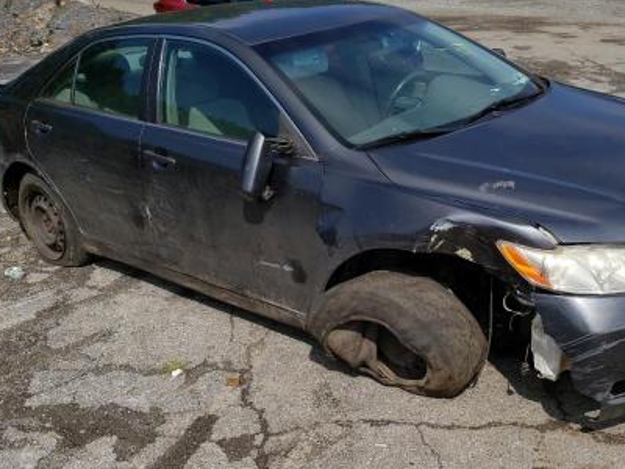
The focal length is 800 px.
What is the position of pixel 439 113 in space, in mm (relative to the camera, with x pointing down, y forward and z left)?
(-564, 3651, -592)

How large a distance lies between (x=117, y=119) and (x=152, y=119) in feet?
0.98

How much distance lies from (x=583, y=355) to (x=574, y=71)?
29.0ft

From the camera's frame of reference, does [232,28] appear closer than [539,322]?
No

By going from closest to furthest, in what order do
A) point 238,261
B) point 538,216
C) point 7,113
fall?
point 538,216 → point 238,261 → point 7,113

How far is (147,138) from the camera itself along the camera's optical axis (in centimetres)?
406

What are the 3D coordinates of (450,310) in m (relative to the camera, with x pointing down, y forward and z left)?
(0.30, 3.11, -0.54)

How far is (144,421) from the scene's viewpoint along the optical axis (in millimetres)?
3537

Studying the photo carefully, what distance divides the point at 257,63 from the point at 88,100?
1334 millimetres

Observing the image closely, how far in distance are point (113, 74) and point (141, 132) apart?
537mm

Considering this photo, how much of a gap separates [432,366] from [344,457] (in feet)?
1.60

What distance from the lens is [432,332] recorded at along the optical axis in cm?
309

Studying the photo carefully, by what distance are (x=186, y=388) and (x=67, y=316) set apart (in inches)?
46.1

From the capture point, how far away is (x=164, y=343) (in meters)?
4.16

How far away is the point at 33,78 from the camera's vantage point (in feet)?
16.4

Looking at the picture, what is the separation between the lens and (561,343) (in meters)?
2.77

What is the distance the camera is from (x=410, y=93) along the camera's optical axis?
3.77 m

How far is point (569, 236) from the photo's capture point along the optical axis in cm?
275

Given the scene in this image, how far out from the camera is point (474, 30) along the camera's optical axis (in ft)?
54.2

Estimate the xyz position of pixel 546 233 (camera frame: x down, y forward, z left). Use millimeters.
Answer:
(-2, 2778, -830)

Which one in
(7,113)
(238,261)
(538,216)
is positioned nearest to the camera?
(538,216)

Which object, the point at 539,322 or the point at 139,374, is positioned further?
the point at 139,374
